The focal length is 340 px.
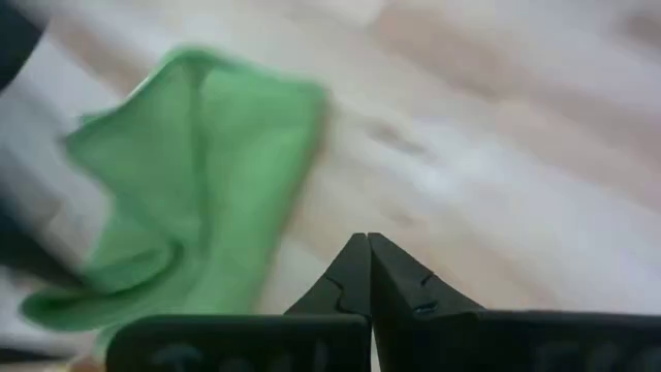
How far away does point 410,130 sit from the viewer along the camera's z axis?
0.618ft

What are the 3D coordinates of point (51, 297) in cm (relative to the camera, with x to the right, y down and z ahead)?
(-15.8, 6.1, 18.7)

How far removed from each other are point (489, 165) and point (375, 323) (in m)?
0.122

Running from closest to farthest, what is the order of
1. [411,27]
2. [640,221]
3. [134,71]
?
[640,221] → [411,27] → [134,71]

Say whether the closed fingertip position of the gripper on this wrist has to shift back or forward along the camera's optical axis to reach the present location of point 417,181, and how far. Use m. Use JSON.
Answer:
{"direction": "forward", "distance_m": 0.074}

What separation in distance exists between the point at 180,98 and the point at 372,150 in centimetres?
12.2

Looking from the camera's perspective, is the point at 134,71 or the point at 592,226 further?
the point at 134,71

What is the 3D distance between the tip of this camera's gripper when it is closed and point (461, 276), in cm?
8.6

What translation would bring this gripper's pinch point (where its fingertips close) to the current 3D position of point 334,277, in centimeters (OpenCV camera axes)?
(-1.0, 0.1, -3.6)

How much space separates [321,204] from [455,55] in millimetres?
113

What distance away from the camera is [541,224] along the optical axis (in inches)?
6.40

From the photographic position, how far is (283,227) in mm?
202

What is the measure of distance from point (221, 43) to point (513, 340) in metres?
0.254

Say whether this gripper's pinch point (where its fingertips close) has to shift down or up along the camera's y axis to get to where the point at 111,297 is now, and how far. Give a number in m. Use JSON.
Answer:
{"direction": "down", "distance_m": 0.046}

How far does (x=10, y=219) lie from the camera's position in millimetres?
120

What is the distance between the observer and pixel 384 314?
3.04 inches

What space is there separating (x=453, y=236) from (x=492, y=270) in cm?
2.4

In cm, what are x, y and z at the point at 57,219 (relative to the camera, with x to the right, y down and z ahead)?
(-21.5, 2.5, 26.0)

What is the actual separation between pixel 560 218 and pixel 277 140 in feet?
0.501

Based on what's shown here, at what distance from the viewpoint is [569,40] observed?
0.171m

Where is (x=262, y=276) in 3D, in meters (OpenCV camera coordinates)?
(-0.041, 0.053, 0.200)

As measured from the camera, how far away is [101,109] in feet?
0.864

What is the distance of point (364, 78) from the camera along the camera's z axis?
20.1cm

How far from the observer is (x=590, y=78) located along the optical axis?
165mm

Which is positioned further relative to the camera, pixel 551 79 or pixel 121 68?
pixel 121 68

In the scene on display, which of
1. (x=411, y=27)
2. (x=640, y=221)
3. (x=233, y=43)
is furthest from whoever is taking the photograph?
(x=233, y=43)
